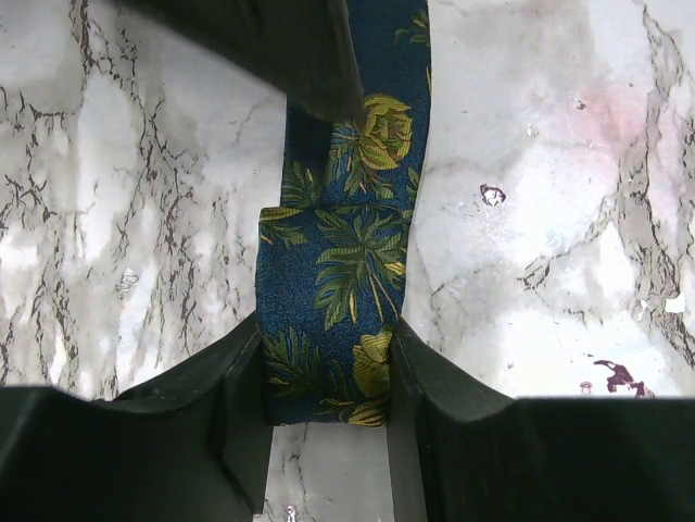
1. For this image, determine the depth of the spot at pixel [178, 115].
16.7 centimetres
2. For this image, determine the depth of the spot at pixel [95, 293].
16.0 centimetres
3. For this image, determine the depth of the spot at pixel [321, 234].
11.4 centimetres
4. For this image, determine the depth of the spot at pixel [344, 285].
10.9 centimetres
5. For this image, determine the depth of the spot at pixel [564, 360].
15.2 centimetres
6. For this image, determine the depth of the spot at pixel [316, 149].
15.4 centimetres
